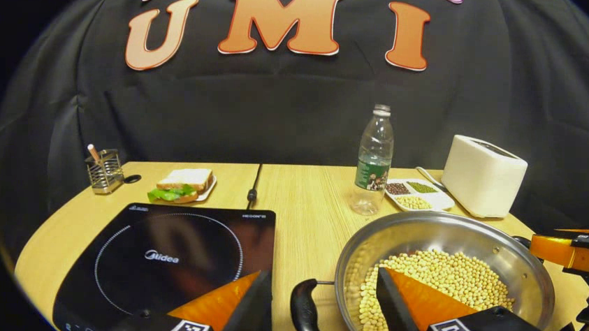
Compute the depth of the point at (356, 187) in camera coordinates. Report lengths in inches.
16.1 inches
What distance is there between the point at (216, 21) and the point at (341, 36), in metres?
0.379 metres
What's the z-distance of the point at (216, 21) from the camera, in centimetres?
51.7 centimetres
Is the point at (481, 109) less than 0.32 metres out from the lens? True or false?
false
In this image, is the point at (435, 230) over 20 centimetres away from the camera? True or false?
true
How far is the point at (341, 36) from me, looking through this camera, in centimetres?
52.7 centimetres
